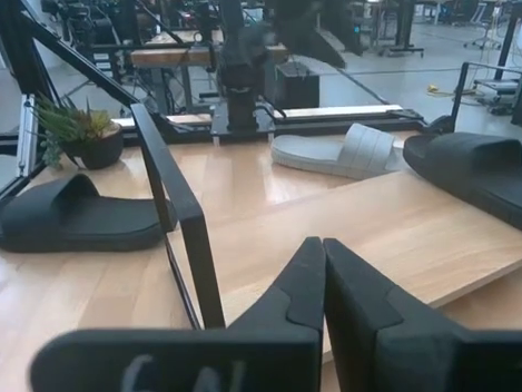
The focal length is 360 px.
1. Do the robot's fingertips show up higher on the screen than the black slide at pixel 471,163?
No.
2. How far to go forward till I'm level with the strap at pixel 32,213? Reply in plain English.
Something like 27.5 cm.
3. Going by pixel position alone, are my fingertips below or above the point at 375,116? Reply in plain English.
In the image, the fingertips are below the point at 375,116.
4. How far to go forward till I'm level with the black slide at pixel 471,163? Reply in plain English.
Something like 28.6 cm.
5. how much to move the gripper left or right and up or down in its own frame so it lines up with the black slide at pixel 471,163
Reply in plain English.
Move 18.6 cm right and 4.5 cm down.
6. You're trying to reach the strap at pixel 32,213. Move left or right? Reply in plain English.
Left, I think.
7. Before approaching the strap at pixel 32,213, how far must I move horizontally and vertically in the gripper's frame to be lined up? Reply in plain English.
You'd move 29.8 cm left and 10.0 cm down.
